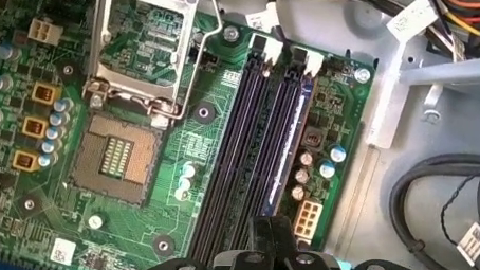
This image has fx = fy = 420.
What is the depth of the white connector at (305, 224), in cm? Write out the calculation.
True size ≈ 2.0 cm
Edges: (301, 238), (313, 201)
Apparent size = √((313 - 301)² + (238 - 201)²) = 39 px
Depth = focal length · true size / apparent size = 420 · 2.0 / 39 = 21.5 cm
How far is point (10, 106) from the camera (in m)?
0.219
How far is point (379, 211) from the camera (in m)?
0.238
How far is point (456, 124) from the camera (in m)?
0.234
